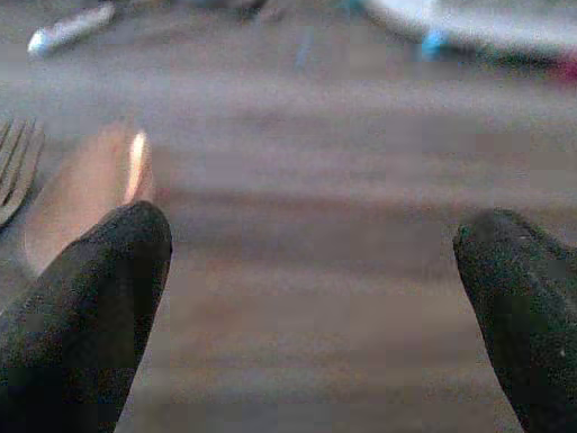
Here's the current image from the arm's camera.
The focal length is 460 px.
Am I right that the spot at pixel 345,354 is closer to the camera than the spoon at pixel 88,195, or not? yep
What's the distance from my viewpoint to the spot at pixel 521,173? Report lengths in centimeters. 21.1 centimeters
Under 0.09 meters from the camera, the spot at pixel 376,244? nope
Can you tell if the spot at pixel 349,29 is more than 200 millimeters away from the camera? yep
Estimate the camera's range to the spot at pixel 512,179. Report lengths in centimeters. 20.6 centimeters
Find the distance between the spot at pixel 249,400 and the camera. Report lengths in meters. 0.115 meters
